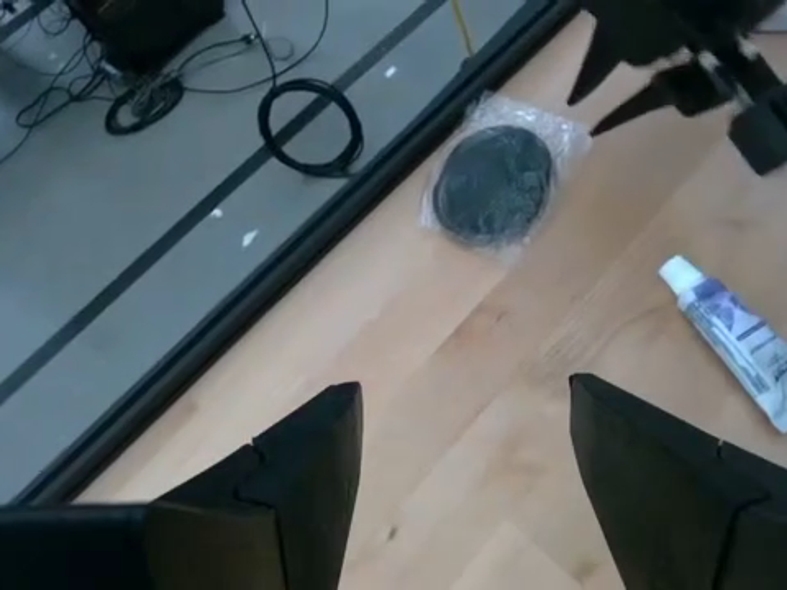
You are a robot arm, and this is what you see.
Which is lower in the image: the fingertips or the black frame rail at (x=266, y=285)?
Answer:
the fingertips
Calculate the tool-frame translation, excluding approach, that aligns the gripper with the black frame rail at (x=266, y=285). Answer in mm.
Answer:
112 mm to the left; 59 mm down
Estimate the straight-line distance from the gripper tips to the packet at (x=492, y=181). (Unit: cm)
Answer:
27.6 cm
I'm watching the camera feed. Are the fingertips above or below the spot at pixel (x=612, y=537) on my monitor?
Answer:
above
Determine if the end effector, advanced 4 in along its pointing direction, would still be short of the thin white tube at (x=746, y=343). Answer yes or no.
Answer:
yes
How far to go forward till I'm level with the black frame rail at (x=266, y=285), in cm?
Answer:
24.7 cm
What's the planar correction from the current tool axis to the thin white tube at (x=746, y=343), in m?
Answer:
0.159 m to the right; 0.057 m down
